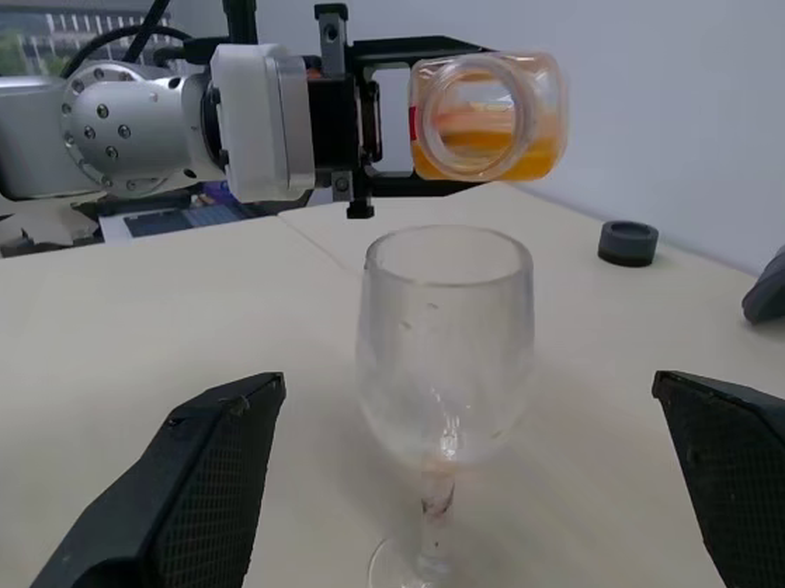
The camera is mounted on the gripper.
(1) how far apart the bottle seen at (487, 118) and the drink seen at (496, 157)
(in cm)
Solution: 1.3cm
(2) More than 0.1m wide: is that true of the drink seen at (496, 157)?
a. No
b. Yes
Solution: a
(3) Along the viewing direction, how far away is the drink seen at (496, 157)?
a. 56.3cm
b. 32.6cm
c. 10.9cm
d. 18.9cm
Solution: d
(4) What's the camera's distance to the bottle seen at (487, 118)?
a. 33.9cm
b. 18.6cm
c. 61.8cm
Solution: b
